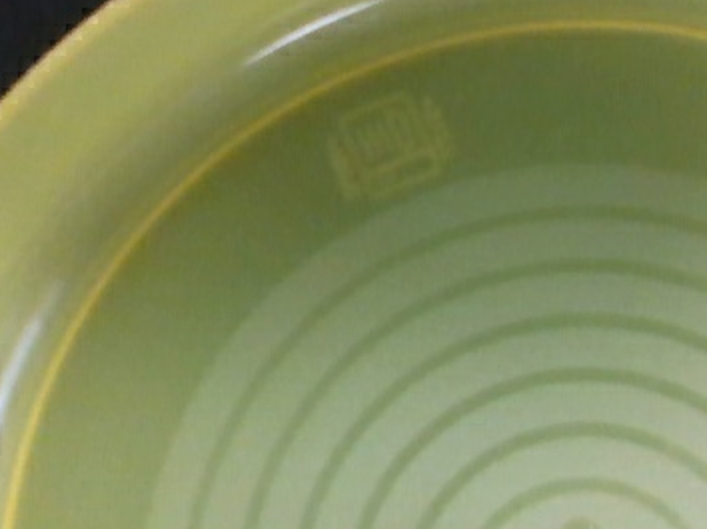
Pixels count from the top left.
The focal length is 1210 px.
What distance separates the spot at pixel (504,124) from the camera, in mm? 155
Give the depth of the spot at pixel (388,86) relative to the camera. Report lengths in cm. 15.6
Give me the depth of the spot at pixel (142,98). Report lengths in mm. 149
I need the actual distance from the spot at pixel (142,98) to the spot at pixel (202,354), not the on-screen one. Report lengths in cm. 3.3
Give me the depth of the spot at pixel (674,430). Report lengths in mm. 152
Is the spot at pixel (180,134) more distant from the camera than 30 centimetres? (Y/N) N
